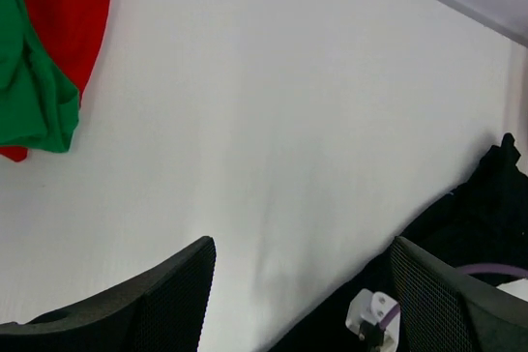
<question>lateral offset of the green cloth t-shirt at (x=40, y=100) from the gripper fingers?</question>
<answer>My estimate is 23.3 cm to the left.</answer>
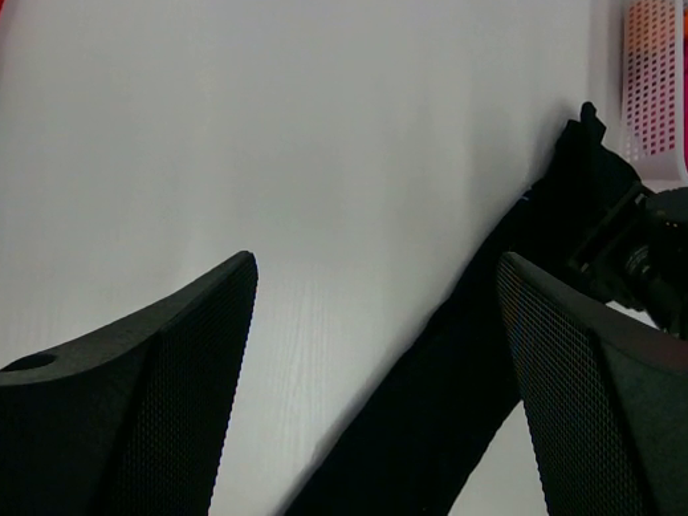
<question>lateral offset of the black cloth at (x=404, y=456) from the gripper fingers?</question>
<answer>My estimate is 2.0 cm to the right.</answer>
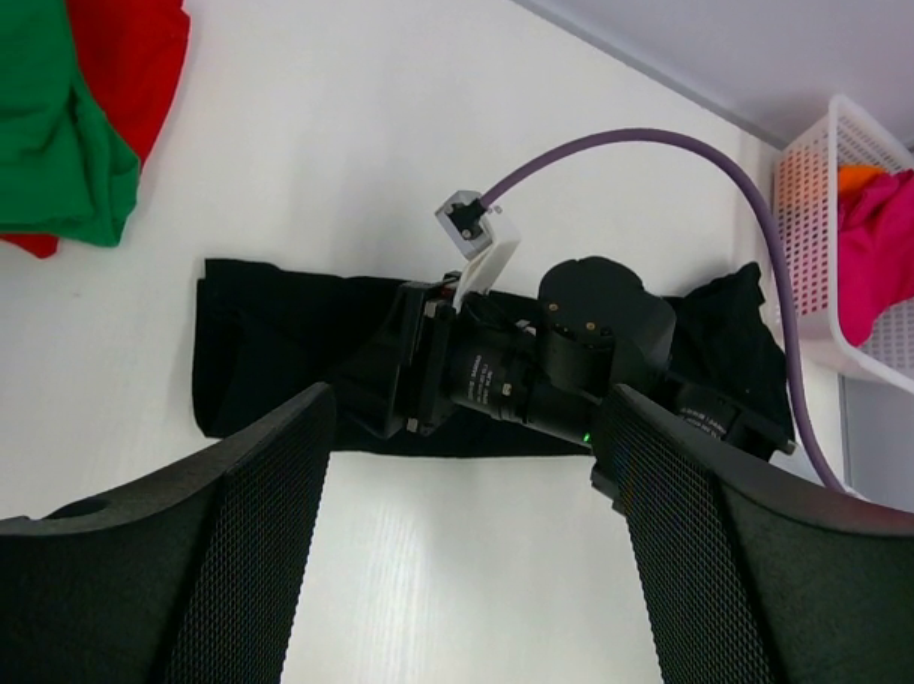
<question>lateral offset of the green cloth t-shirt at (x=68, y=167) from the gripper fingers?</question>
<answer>My estimate is 24.1 cm to the left.</answer>
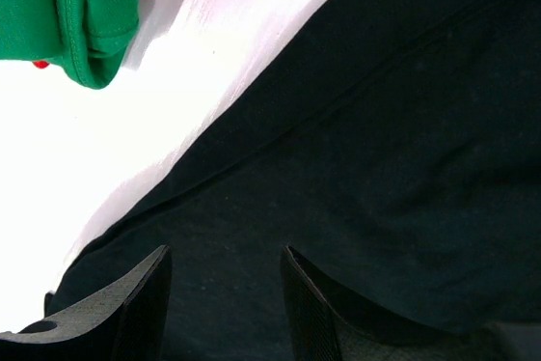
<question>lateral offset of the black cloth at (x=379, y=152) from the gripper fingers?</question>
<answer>My estimate is 7.6 cm to the right.</answer>
